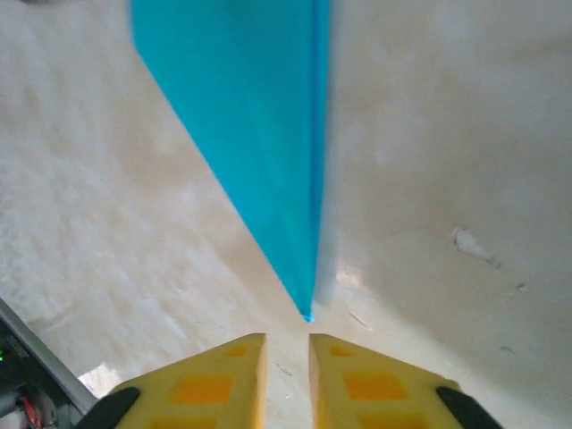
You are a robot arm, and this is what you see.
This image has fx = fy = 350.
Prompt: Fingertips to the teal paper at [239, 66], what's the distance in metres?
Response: 0.092 meters.

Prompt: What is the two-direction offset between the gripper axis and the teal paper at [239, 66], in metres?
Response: Left 0.016 meters and up 0.067 meters.

